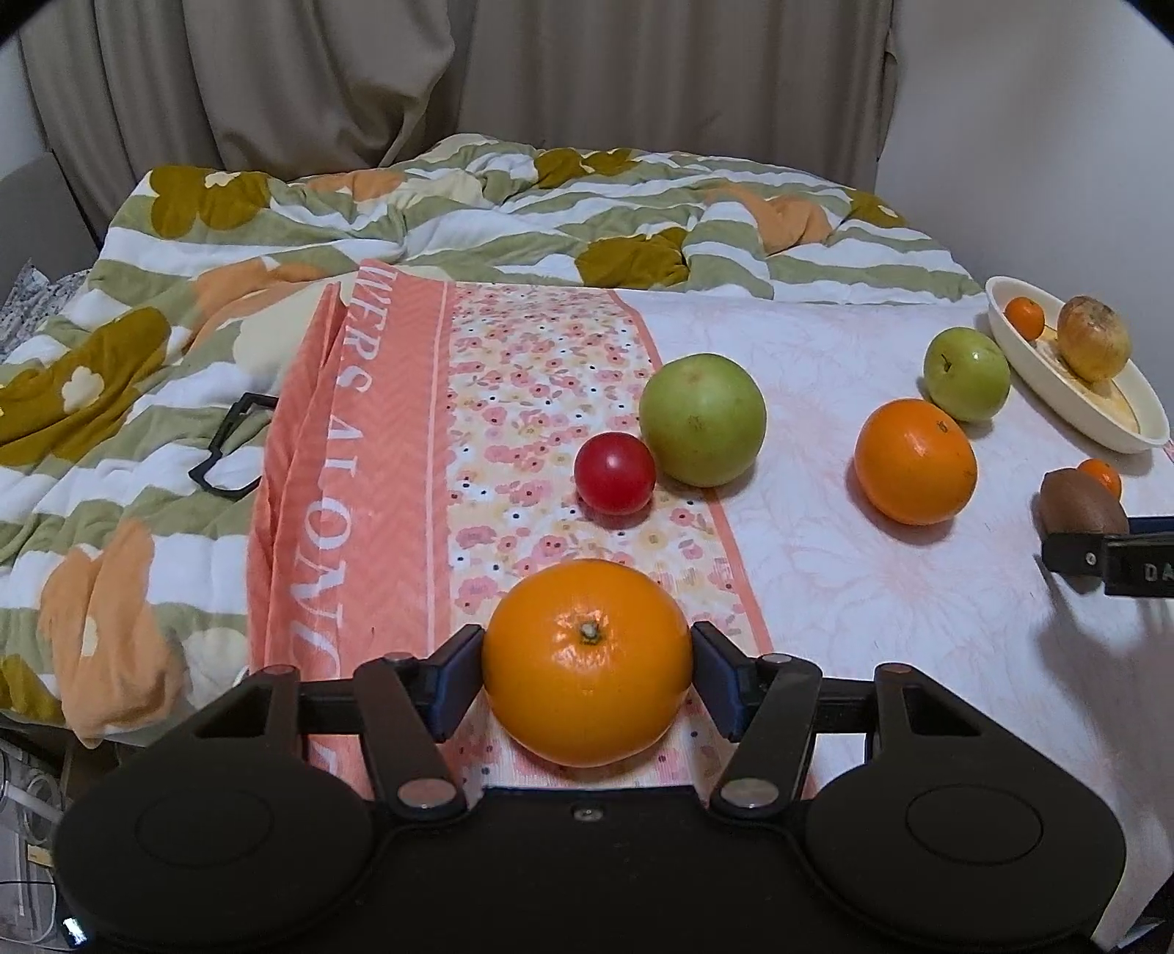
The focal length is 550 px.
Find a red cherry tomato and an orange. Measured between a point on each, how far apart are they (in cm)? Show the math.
Red cherry tomato: pixel (613, 465), depth ≈ 20.3 cm
Orange: pixel (915, 461), depth ≈ 19.1 cm
Offset in the image plane ≈ 12.1 cm
Depth offset = 20.3 - 19.1 = 1.2 cm
Distance = sqrt(offset in the image plane^2 + depth offset^2) = sqrt(12.1^2 + 1.2^2) = 12.2 cm
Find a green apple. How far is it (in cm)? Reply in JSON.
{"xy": [968, 376], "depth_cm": 23.6}
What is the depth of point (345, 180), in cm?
78.4
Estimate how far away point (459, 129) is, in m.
1.060
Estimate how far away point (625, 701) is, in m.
0.126
